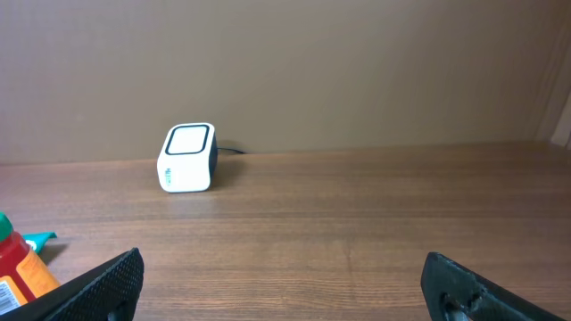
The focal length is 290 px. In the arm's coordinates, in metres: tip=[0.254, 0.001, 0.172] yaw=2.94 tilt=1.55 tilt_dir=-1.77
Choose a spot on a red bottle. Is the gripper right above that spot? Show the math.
Red bottle: pixel (28, 281)
Where the gripper would land: below the image
Error right in the image ≈ -0.180 m
Error up in the image ≈ 0.071 m
Image right, in the arm's axes = (cos(yaw), sin(yaw)) = (cos(2.94), sin(2.94)) = (-0.980, 0.200)
Image up, in the arm's axes = (-sin(yaw), cos(yaw)) = (-0.200, -0.980)
Move = error right × image right + error up × image up = -0.180 × (-0.980, 0.200) + 0.071 × (-0.200, -0.980) = (0.162, -0.106) m
Target = tip + move = (0.254, 0.001) + (0.162, -0.106) = (0.416, -0.105) m
Length of the move = √(0.162² + (-0.106)²) = 0.194 m
Lined up (within 0.02 m)? 0.194 ≥ 0.02, so no
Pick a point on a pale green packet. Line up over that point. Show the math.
Pale green packet: pixel (37, 240)
Where the gripper would land: below the image
Error right in the image ≈ -0.333 m
Error up in the image ≈ 0.220 m
Image right, in the arm's axes = (cos(yaw), sin(yaw)) = (cos(2.94), sin(2.94)) = (-0.980, 0.200)
Image up, in the arm's axes = (-sin(yaw), cos(yaw)) = (-0.200, -0.980)
Move = error right × image right + error up × image up = -0.333 × (-0.980, 0.200) + 0.220 × (-0.200, -0.980) = (0.282, -0.282) m
Target = tip + move = (0.254, 0.001) + (0.282, -0.282) = (0.536, -0.281) m
Length of the move = √(0.282² + (-0.282)²) = 0.399 m
Lined up to begin with (within 0.02 m)? 0.399 ≥ 0.02, so no
